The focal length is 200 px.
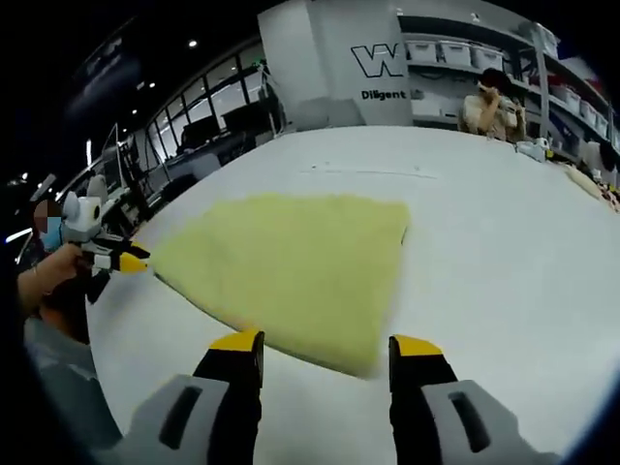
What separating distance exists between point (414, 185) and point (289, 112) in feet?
7.83

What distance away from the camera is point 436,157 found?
0.41 meters

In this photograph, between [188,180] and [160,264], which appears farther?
[188,180]

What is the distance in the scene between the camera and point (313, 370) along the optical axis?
12.6cm

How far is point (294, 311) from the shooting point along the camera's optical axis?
16.8cm

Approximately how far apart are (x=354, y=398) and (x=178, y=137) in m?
5.97

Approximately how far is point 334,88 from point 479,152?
7.575ft

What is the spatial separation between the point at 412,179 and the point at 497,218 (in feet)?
0.55

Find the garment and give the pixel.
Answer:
(290, 266)

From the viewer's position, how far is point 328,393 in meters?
0.11

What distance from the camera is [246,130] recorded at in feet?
6.69

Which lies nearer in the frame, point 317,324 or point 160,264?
point 317,324

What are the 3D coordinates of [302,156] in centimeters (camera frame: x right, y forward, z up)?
(-5.5, 55.2, 25.1)

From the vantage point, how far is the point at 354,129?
0.81 meters

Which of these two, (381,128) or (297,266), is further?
(381,128)

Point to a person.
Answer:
(490, 101)

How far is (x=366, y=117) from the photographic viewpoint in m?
2.14

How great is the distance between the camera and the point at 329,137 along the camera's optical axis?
723 mm

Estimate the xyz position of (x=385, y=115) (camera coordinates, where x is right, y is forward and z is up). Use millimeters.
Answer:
(765, 2044, 1543)
